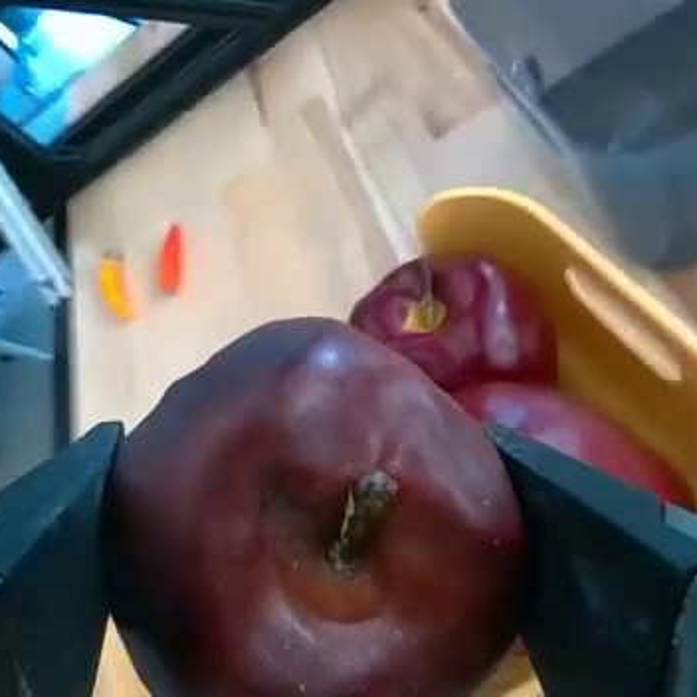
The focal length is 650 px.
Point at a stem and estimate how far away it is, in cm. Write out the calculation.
Location: (369, 505)
Edges: (331, 565), (387, 474)
Apparent span = √((387 - 331)² + (565 - 474)²) = 107 px
Real span ≈ 1.3 cm
Distance from the camera = focal length × real span / apparent span = 650 × 1.3 / 107 = 7.9 cm
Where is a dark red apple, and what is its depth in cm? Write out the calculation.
Location: (315, 551)
Edges: (109, 507), (517, 507)
Apparent span = 517 - 109 = 408 px
Real span ≈ 5.4 cm
Distance from the camera = focal length × real span / apparent span = 650 × 5.4 / 408 = 8.6 cm
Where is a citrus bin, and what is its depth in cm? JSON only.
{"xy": [642, 367], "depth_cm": 19.1}
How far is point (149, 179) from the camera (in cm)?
49.5
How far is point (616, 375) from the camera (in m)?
0.20
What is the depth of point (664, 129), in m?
0.28
